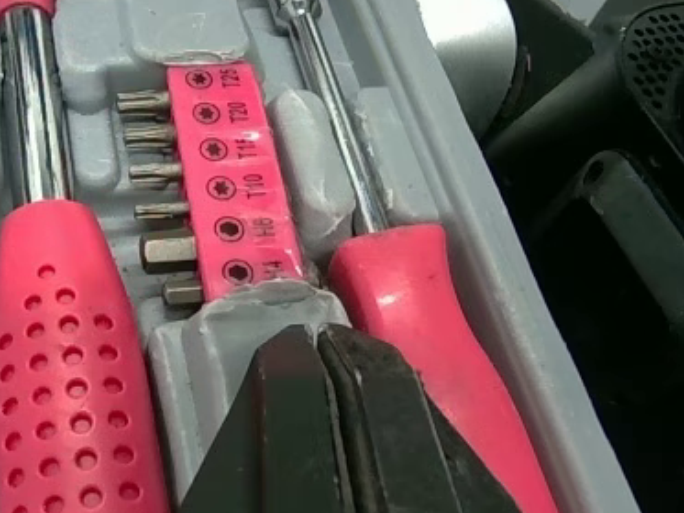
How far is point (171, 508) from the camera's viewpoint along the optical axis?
0.10m

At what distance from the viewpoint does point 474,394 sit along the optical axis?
106mm

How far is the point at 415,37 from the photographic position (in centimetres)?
15.0

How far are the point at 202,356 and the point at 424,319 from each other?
0.03m

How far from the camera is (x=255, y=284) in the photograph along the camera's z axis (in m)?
0.11

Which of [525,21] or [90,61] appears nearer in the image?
[90,61]

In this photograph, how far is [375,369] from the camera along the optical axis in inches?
3.16

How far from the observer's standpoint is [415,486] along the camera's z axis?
0.211 feet

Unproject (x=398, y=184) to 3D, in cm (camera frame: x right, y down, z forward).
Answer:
(1.0, -1.3, 13.2)

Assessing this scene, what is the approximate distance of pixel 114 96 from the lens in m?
0.13

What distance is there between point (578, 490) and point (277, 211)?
0.200 ft

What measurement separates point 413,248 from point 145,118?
0.05m

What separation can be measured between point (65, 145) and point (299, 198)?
41mm

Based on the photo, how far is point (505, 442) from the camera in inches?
4.05

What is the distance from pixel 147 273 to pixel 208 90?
0.04 m

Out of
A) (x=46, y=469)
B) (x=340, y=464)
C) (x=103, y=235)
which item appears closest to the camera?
(x=340, y=464)

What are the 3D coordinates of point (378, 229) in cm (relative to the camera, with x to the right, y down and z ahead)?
(0.6, -0.5, 12.7)

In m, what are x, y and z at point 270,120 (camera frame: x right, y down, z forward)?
(-0.013, -0.025, 0.133)

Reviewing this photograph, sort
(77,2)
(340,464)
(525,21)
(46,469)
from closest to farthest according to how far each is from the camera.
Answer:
(340,464) < (46,469) < (77,2) < (525,21)

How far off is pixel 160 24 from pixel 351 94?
0.133 ft

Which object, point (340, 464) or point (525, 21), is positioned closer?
point (340, 464)

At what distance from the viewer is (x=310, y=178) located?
0.411ft
